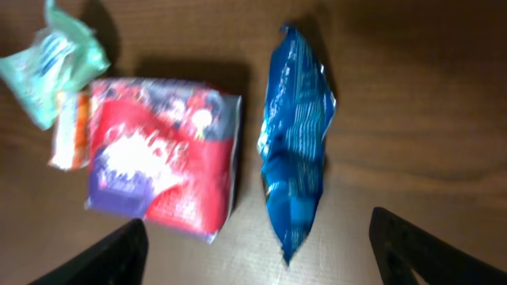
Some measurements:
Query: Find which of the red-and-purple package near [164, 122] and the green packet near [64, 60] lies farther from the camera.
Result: The green packet is further.
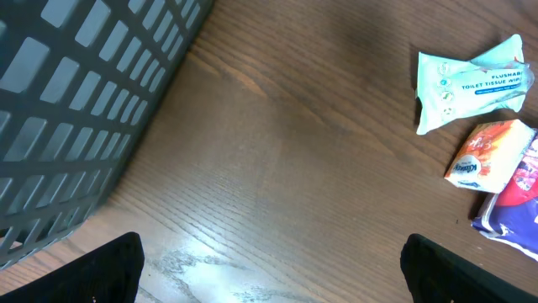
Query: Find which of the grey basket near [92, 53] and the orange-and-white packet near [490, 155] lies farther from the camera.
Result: The orange-and-white packet is further.
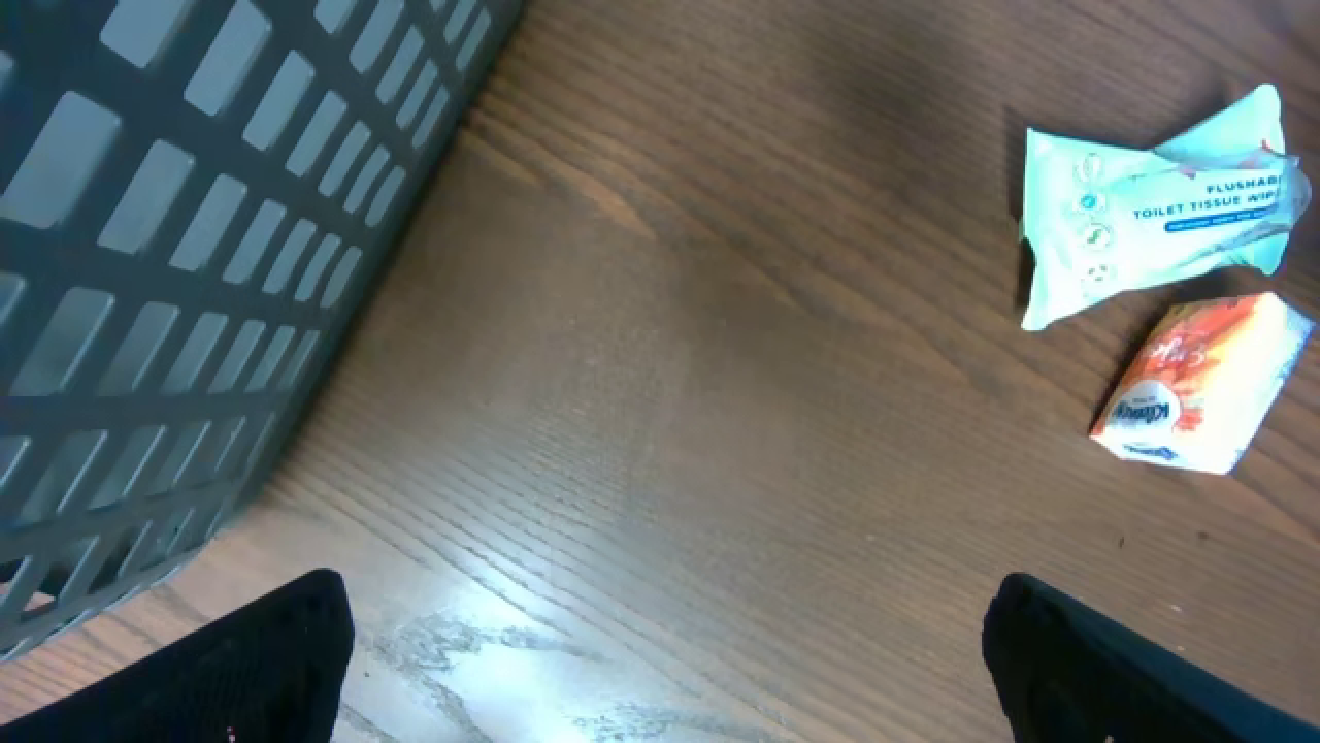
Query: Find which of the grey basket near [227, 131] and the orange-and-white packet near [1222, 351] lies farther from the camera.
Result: The orange-and-white packet is further.
